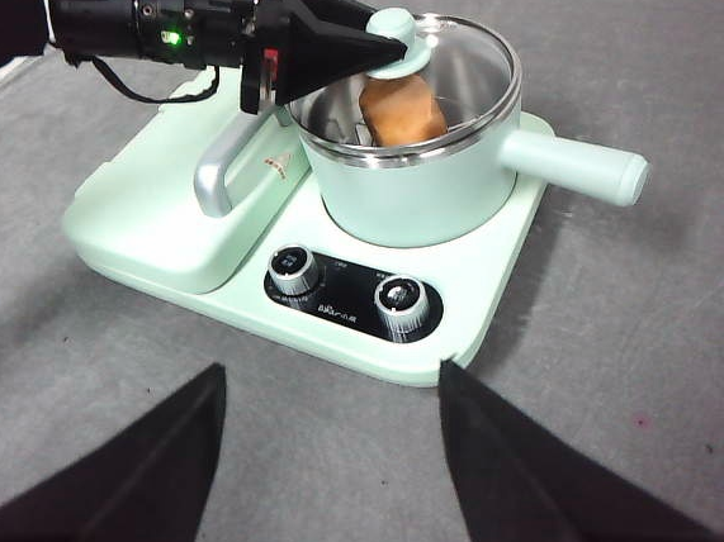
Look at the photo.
**Width of the knob at (401,299) please. A rough figure will do. Say it as you would aloud.**
Thirty-one millimetres.

**Based on this photo, what's the distance between the pot at (421,194) and the knob at (401,299)? A rough figure will do. Say it as you would aloud.**
Sixty-nine millimetres.

